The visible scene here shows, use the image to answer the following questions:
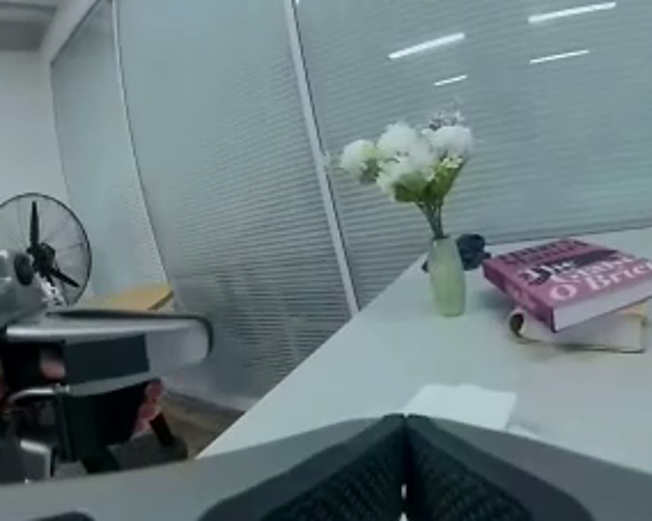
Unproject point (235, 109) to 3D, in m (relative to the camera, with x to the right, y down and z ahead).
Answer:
(-0.353, -0.558, 1.251)

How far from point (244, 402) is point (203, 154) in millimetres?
1243

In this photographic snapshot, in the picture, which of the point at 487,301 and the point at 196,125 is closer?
the point at 487,301

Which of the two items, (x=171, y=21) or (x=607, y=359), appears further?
(x=171, y=21)

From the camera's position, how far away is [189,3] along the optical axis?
1252 millimetres

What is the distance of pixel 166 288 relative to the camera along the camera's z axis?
1.532 metres

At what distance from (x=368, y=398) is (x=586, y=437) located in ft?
0.750

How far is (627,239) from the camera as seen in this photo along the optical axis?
1.944 feet

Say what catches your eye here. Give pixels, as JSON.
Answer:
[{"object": "white lid", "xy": [458, 405]}]

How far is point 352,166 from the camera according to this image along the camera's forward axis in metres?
0.462

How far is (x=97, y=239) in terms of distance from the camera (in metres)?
2.255

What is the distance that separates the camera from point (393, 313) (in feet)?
1.967

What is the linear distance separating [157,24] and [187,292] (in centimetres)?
128.5

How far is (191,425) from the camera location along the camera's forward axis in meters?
1.847

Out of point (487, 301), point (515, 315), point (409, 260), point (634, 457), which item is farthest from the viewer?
point (409, 260)

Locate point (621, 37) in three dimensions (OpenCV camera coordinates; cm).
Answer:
(66.8, -53.7, 53.8)

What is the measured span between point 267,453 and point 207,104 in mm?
1484

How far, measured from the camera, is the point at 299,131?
1121 mm
